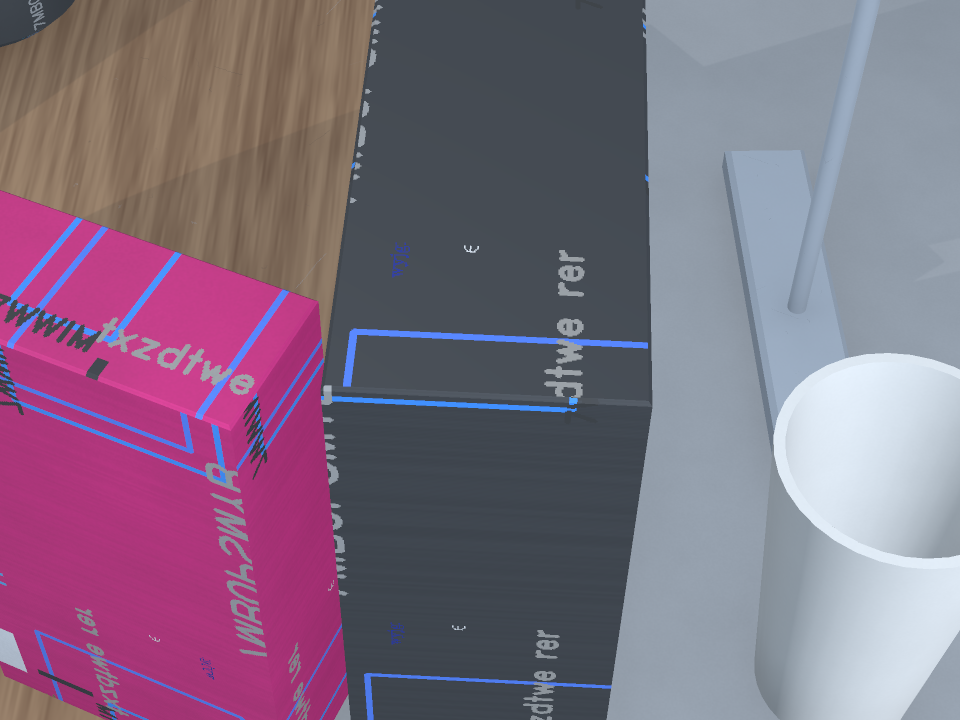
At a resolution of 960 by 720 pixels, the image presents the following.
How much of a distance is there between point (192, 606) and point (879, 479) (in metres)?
0.195

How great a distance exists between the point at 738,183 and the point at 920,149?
0.082 metres

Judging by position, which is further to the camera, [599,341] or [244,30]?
[244,30]

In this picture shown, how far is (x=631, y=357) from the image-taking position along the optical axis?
334mm

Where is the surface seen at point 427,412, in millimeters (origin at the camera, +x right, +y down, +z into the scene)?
(-10, 10, 332)

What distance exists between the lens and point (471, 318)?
0.339m

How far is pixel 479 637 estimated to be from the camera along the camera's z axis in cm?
39.5

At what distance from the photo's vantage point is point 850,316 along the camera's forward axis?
60.9 cm

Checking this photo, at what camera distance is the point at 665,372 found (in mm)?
591

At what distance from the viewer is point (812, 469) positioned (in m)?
0.475

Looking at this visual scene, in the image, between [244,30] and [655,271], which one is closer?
[655,271]

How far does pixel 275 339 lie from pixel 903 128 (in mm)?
377

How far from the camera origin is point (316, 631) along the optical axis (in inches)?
17.99

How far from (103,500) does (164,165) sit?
10.72 inches

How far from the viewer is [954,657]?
522mm

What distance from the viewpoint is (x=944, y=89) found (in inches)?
27.02

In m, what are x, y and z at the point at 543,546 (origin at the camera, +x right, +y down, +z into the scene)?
(0.013, 0.040, 0.365)

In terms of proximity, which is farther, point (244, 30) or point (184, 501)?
point (244, 30)

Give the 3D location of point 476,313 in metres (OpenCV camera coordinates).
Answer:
(-0.001, -0.009, 0.340)

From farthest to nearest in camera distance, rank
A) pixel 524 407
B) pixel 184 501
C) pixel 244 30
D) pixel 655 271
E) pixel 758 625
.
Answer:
1. pixel 244 30
2. pixel 655 271
3. pixel 758 625
4. pixel 184 501
5. pixel 524 407

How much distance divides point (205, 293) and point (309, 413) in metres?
0.039

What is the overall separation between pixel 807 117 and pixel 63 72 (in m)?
0.294

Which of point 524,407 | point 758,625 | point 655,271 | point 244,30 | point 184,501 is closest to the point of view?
point 524,407
